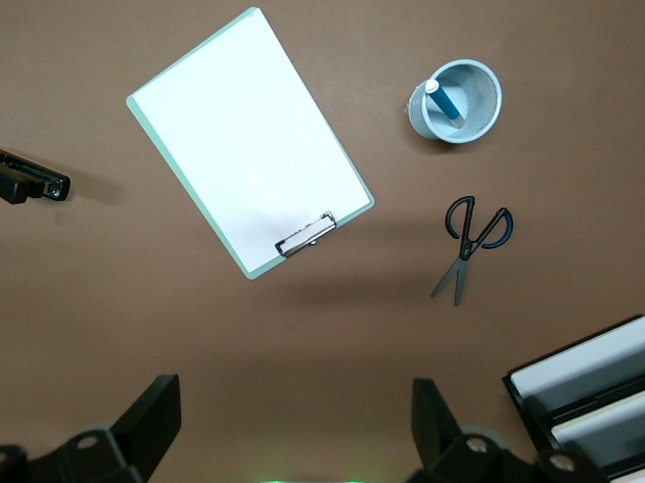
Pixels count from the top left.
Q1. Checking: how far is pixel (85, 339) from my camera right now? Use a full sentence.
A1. Pixel (85, 339) has a depth from the camera of 630 millimeters.

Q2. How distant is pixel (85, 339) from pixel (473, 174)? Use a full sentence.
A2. The estimated distance from pixel (85, 339) to pixel (473, 174) is 648 millimeters.

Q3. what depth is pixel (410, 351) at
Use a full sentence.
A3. The camera is separated from pixel (410, 351) by 613 millimeters.

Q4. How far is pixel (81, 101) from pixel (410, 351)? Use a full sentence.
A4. The Euclidean distance from pixel (81, 101) to pixel (410, 351) measures 603 millimeters.

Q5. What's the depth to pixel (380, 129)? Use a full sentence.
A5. The distance from the camera to pixel (380, 129) comes out to 545 millimeters.

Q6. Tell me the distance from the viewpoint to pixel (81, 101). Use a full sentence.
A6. Pixel (81, 101) sits 551 millimeters from the camera.

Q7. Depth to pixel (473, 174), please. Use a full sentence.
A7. The z-distance from the camera to pixel (473, 174) is 553 millimeters.

